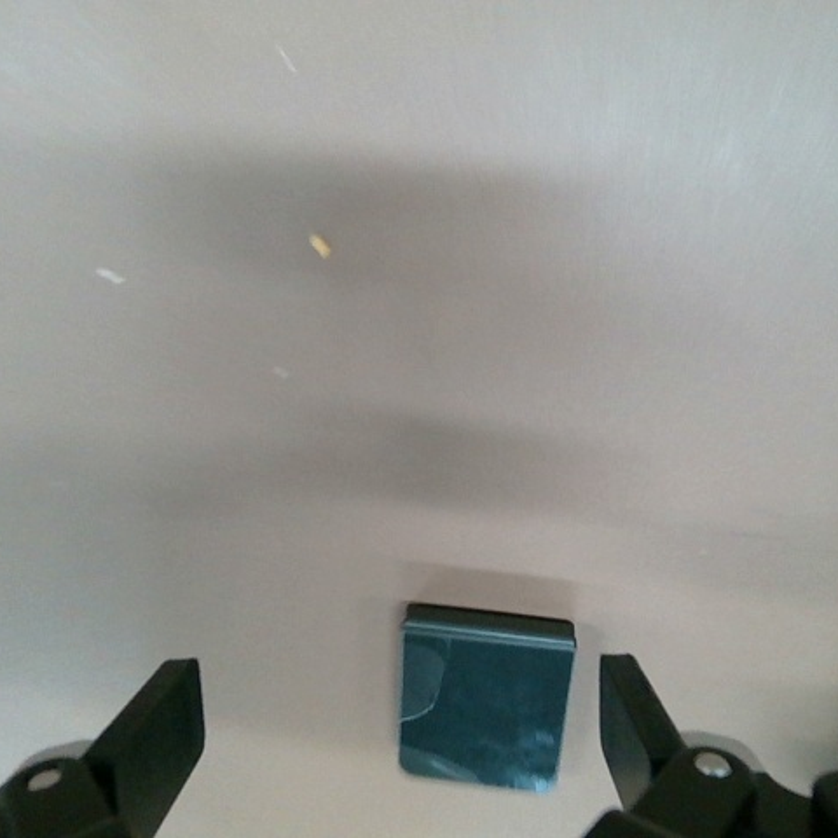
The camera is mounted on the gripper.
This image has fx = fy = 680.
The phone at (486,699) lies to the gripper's right.
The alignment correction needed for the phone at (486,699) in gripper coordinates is 2.8 cm right and 6.8 cm down.
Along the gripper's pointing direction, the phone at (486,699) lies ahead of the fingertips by 10.8 cm.
